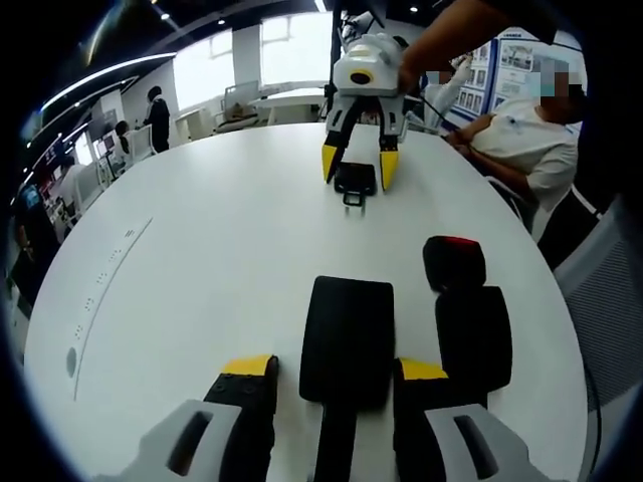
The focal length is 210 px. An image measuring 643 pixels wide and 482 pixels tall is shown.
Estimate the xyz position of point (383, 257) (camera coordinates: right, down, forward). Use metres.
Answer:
(0.046, 0.000, 0.184)

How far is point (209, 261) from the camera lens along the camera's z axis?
177mm

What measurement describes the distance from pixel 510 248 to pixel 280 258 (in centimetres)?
27.2

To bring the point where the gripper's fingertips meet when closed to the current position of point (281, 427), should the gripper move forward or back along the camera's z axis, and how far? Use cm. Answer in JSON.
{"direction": "back", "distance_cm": 2.2}

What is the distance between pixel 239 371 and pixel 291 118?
2.40 meters

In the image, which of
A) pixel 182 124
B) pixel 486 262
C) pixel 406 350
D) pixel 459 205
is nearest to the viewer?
pixel 406 350

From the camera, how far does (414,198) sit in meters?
0.25

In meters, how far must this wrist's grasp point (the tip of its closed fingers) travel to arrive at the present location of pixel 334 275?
0.07

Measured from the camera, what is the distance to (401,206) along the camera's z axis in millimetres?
239

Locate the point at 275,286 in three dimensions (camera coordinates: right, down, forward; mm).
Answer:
(-43, 23, 162)

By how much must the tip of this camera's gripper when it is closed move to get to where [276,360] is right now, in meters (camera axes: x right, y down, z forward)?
(-0.036, 0.004, 0.001)

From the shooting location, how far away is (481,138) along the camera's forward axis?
2.149 ft

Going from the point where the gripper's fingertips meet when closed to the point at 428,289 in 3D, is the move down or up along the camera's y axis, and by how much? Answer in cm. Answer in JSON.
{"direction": "up", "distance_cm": 3.2}

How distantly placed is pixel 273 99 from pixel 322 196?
1.99 metres

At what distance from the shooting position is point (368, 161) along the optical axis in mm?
331

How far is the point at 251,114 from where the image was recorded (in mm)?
1961

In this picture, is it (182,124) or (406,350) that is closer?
(406,350)

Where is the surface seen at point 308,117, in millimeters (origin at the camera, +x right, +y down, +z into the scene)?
(-238, -1522, 1942)

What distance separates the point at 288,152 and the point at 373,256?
0.29 meters

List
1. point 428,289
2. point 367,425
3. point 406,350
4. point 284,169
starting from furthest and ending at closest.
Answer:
point 284,169 > point 428,289 > point 406,350 > point 367,425

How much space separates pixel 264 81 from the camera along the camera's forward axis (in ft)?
11.49

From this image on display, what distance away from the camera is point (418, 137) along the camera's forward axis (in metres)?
0.49

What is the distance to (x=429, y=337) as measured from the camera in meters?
0.13

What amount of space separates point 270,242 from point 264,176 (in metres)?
0.15

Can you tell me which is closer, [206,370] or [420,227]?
[206,370]

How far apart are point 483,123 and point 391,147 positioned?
899 millimetres

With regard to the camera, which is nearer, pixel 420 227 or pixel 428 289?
pixel 428 289
